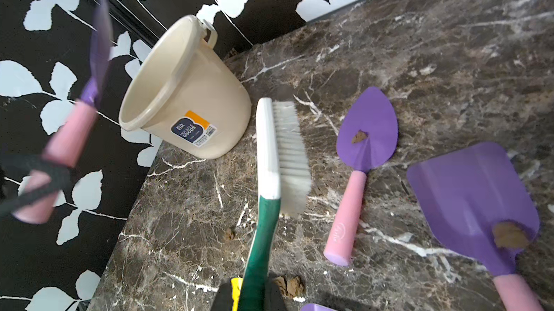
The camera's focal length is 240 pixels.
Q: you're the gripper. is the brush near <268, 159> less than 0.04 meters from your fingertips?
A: no
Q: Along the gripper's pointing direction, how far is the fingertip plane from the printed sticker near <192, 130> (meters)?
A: Close to 0.317 meters.
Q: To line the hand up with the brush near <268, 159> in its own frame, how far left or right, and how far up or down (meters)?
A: To line the gripper up with the brush near <268, 159> in its own frame, it should move 0.011 meters to the right and 0.028 meters up.
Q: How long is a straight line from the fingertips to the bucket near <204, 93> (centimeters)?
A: About 32.8 centimeters straight-line.
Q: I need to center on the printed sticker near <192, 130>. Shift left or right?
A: Left, that's it.
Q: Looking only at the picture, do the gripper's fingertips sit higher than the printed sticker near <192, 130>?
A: No.
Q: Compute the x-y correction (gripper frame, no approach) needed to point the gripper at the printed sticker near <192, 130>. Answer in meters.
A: Move the gripper 0.095 meters to the left and 0.055 meters down.
